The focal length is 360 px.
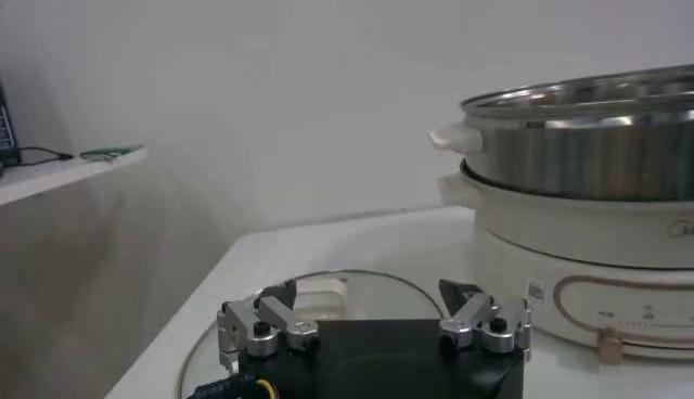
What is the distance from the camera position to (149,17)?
25.34 inches

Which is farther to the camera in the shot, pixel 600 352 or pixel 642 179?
pixel 600 352

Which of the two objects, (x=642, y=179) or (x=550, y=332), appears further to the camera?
(x=550, y=332)

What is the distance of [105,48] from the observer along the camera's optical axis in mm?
667

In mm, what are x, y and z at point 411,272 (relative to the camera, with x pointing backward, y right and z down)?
(-501, 86, 98)

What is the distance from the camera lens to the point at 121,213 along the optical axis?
2.545 feet

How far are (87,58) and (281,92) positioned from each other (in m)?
0.381

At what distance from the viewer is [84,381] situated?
0.940 m

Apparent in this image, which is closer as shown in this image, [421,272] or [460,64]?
[421,272]

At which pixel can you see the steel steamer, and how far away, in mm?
[586, 163], 262 mm

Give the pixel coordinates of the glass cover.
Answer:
[358,284]

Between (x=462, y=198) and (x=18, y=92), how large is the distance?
87.3 cm

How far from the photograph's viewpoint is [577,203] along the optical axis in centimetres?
27.2

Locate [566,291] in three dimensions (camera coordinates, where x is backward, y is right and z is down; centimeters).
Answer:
(-30.5, 18.7, 7.6)

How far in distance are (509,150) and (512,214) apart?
2.36 inches

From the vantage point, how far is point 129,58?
670 mm

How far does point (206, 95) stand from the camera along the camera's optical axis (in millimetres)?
681

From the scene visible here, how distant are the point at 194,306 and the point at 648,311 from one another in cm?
51.6

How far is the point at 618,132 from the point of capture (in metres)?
0.243
